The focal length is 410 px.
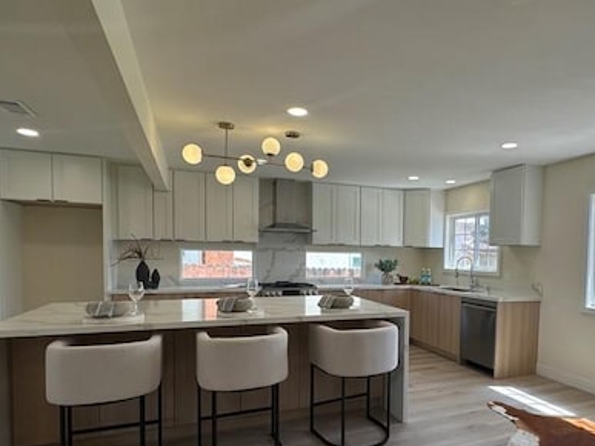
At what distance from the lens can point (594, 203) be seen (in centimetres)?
381

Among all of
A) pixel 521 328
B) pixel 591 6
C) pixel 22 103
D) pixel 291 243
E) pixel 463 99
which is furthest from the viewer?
pixel 291 243

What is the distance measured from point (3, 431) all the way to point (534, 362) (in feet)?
15.7

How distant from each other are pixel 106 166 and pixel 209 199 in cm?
120

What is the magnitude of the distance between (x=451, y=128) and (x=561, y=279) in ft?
7.36

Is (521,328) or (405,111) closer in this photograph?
(405,111)

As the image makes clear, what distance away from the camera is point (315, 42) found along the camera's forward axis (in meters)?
2.16

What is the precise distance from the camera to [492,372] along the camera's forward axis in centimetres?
411

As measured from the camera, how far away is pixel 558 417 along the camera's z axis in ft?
9.62

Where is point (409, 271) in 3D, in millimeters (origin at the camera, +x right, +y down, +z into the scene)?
(2001, 862, 6867)

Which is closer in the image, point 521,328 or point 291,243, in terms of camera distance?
point 521,328

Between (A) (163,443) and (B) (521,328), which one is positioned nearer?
(A) (163,443)

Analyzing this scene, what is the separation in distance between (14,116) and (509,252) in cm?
516

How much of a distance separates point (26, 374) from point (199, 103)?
2084 millimetres

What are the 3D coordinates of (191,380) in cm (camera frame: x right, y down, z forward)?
(-75, 116, 300)

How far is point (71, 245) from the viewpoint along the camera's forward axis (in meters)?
5.40

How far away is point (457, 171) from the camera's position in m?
5.07

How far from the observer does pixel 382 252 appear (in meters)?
6.76

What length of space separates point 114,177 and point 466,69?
4424mm

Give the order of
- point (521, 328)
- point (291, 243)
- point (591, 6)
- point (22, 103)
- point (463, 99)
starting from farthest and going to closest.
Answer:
point (291, 243) → point (521, 328) → point (22, 103) → point (463, 99) → point (591, 6)

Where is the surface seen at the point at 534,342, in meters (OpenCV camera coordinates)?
(2.76, 1.38, 4.26)

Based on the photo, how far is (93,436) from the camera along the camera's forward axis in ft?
9.20

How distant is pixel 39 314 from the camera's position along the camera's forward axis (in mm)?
2825
